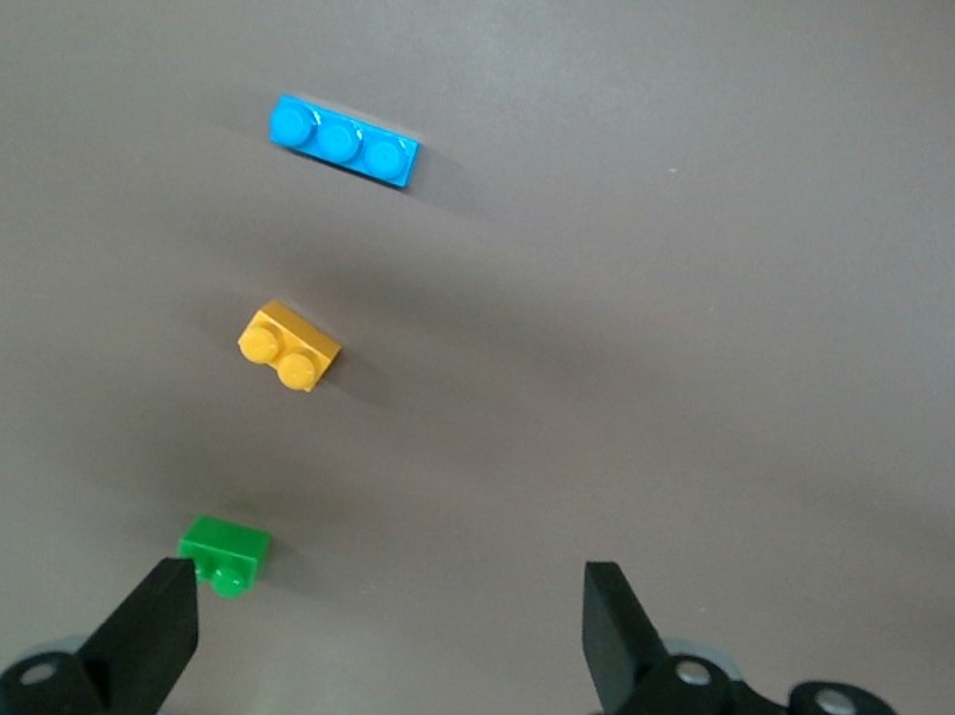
Going from the green brick at (225, 551) to the blue brick at (345, 141) in camera left/right, up/down and forward/back terms: 11 cm right, 29 cm up and 11 cm back.
Sliding the block at (288, 349) over to the green brick at (225, 551) would move it in the image in this vertical direction: down.
